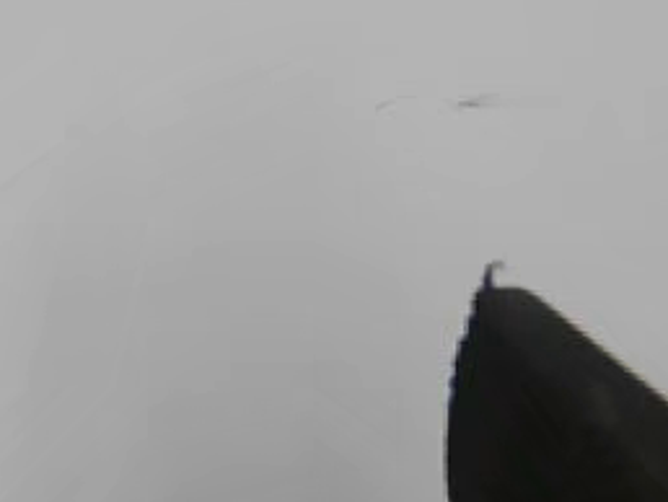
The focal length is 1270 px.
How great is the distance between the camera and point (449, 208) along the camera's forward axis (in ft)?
1.096

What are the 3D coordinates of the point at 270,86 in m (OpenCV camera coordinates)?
(-0.017, -0.044, 0.343)

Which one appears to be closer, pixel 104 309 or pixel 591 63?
pixel 104 309

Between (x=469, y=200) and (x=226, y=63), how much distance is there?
0.074 m

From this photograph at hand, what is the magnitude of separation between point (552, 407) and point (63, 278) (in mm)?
225

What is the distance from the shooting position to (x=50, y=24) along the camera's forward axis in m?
0.342

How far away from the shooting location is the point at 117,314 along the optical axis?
30.9 centimetres

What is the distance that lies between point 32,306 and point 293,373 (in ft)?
0.215

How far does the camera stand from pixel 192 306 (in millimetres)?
313

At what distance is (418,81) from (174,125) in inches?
2.67

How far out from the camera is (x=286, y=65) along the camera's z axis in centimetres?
34.6

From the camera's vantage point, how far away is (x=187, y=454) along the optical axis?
29.8cm

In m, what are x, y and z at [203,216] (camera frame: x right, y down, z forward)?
(-0.033, -0.009, 0.324)

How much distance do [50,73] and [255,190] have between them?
0.065 meters

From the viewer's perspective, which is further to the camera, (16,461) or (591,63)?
(591,63)

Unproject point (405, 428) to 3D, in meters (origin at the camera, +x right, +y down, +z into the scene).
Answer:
(0.016, 0.041, 0.308)

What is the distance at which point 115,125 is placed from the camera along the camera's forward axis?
1.085ft

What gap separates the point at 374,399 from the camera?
0.309 meters

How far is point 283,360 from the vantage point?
1.018ft

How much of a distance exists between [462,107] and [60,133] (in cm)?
10.8

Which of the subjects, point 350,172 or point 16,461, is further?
point 350,172
